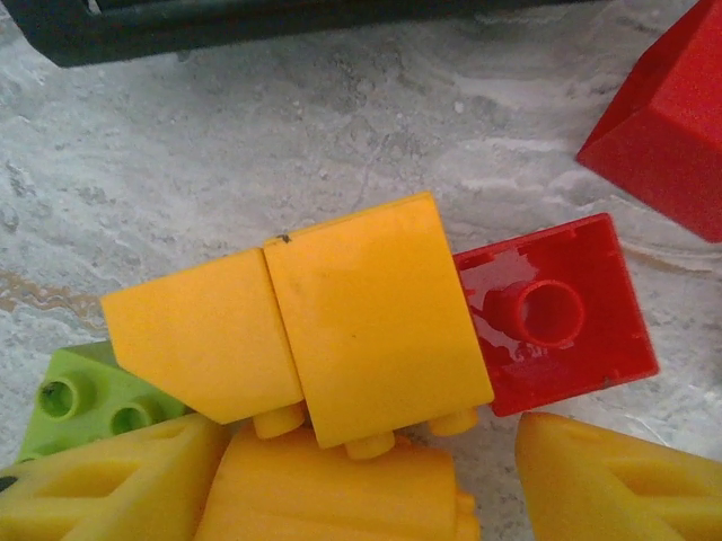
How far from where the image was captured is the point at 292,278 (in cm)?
7.8

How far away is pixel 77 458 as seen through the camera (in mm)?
70

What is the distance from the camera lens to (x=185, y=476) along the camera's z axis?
0.074 m

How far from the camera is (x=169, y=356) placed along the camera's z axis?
0.079m

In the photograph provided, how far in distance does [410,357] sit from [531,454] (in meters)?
0.033

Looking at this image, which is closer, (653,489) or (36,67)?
(653,489)

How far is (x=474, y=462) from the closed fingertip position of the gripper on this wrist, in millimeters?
29

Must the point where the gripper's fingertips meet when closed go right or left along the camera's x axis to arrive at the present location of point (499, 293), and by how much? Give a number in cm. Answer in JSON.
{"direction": "right", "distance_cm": 2.6}

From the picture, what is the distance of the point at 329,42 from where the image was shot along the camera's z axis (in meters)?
0.113

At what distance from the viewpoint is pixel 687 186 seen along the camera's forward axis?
0.090m

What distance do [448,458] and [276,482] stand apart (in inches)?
1.31

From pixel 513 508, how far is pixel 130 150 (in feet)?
0.430

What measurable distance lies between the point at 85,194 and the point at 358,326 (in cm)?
8.7

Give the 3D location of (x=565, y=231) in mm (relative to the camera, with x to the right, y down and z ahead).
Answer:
(37, -7, 83)

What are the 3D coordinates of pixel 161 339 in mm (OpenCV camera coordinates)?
(-37, 12, 79)

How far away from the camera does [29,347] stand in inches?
4.47

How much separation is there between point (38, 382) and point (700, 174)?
0.520 feet

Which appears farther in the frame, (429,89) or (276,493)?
(429,89)

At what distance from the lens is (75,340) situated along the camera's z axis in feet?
0.370

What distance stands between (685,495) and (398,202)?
0.061 m

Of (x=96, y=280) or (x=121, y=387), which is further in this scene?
(x=96, y=280)

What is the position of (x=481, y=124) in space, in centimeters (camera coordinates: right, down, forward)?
(2.8, -3.6, 10.9)

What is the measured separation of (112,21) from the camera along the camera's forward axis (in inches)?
3.26

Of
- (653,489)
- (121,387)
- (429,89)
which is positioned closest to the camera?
(653,489)

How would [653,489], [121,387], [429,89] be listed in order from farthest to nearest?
1. [429,89]
2. [121,387]
3. [653,489]

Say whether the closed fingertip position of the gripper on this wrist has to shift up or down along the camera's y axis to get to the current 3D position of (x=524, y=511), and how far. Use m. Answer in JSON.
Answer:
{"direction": "down", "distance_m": 0.022}

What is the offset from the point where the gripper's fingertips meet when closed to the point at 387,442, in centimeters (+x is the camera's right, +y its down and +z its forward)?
(0.2, -0.4, -1.3)
